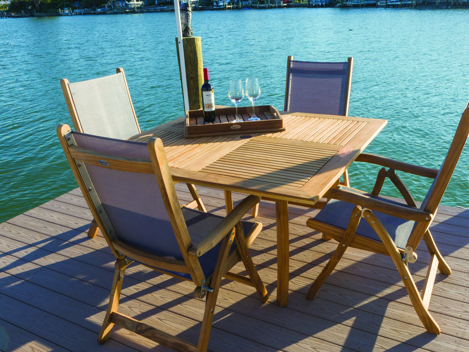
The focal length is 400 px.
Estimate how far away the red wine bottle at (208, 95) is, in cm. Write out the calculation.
Edges: (205, 68), (210, 123)
Real span: about 31.5 cm
Apparent span = sqrt((210 - 205)^2 + (123 - 68)^2) = 55 px
Distance = focal length * real span / apparent span = 400 * 31.5 / 55 = 229.1 cm
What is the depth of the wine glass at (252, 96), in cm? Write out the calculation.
Edges: (253, 77), (253, 121)
Real span: about 25.8 cm
Apparent span = 121 - 77 = 44 px
Distance = focal length * real span / apparent span = 400 * 25.8 / 44 = 234.5 cm
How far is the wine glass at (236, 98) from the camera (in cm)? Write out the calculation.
Edges: (236, 79), (236, 122)
Real span: about 25.2 cm
Apparent span = 122 - 79 = 43 px
Distance = focal length * real span / apparent span = 400 * 25.2 / 43 = 234.4 cm
